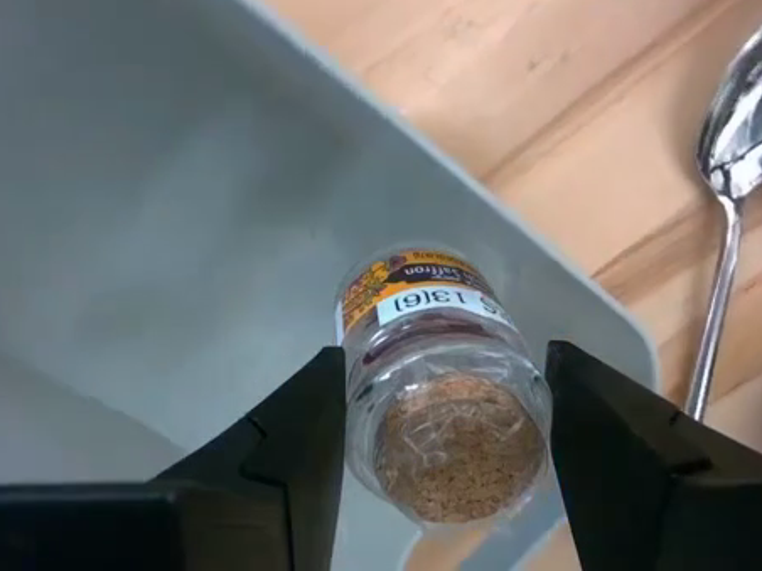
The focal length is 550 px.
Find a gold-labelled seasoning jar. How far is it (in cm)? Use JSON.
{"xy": [447, 428], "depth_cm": 8.8}
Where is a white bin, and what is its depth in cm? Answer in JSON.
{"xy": [128, 174], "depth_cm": 16.6}
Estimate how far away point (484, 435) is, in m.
0.088
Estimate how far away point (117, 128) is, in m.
0.161
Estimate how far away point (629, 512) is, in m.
0.070
